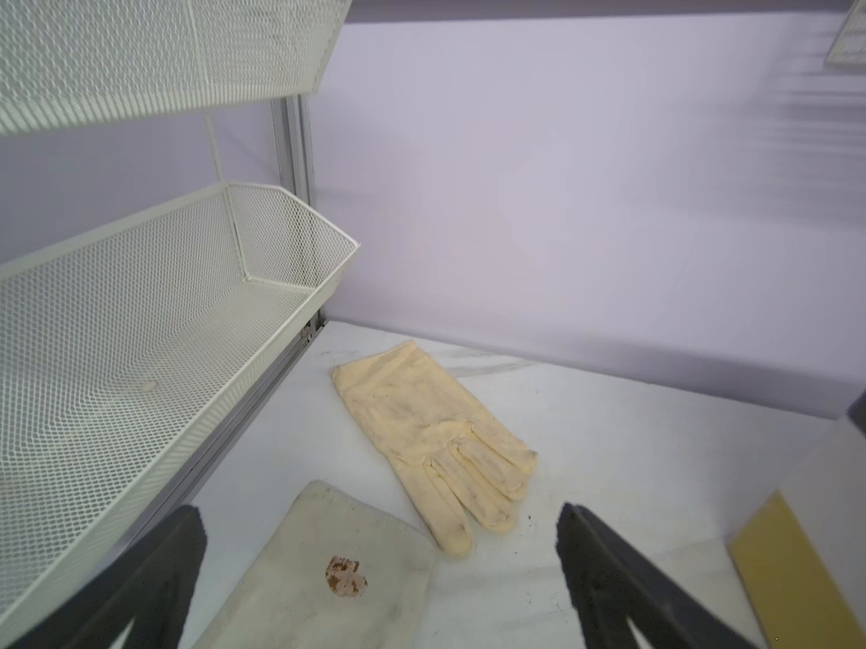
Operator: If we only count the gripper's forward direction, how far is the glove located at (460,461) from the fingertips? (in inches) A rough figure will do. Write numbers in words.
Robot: eight inches
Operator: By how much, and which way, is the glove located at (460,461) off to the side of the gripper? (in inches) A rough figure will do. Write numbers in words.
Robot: right by three inches
